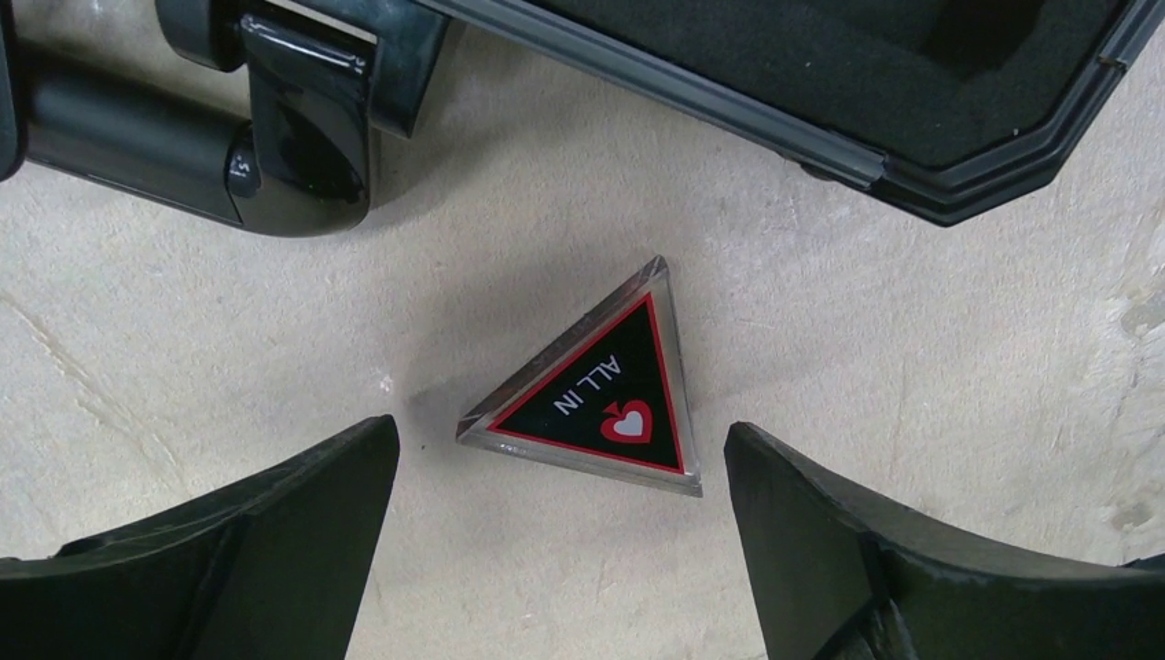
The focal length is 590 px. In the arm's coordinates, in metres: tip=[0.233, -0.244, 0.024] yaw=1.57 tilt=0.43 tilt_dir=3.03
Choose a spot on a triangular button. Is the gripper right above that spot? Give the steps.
Triangular button: at (584, 413)
Going straight down, the gripper lands at: (560, 413)
Error right in the picture ≈ 0.006 m
Error up in the picture ≈ 0.000 m
Picture right, in the arm's axes = (cos(yaw), sin(yaw)) = (cos(1.57), sin(1.57)) = (0.001, 1.000)
Picture up, in the arm's axes = (-sin(yaw), cos(yaw)) = (-1.000, 0.001)
Move = error right × picture right + error up × picture up = 0.006 × (0.001, 1.000) + 0.000 × (-1.000, 0.001) = (0.000, 0.006) m
New position = tip + move = (0.233, -0.244) + (0.000, 0.006) = (0.233, -0.238) m
Distance to move = √(0.000² + 0.006²) = 0.006 m
Lined up (within 0.02 m)? 0.006 < 0.02, so yes
